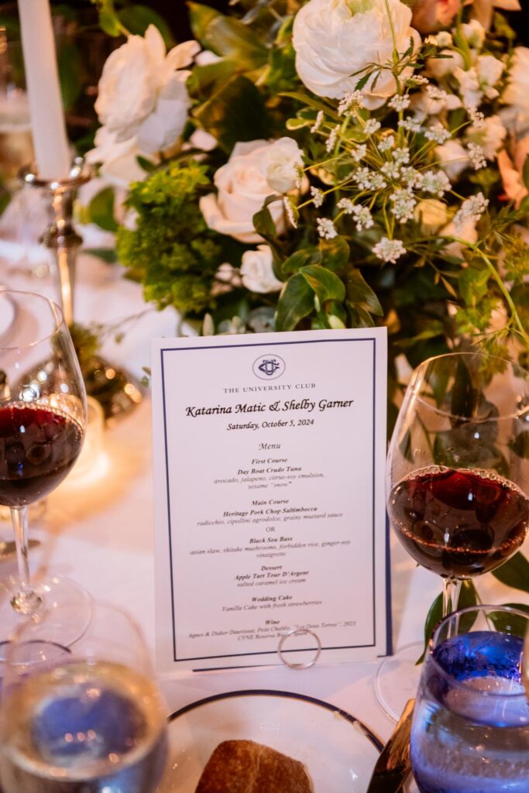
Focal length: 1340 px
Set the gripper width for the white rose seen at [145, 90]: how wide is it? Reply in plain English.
A grasp on the white rose seen at [145, 90] requires a jaw opening of about 8.0 centimeters.
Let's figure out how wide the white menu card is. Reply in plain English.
The white menu card has a width of 13.1 centimeters.
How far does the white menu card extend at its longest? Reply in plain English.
At its longest, the white menu card measures roughly 18.9 centimeters.
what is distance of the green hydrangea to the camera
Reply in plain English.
In camera coordinates, the green hydrangea has a depth of 89.2 centimeters.
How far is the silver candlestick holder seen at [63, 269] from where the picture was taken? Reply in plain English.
The depth at the silver candlestick holder seen at [63, 269] is 98.9 centimeters.
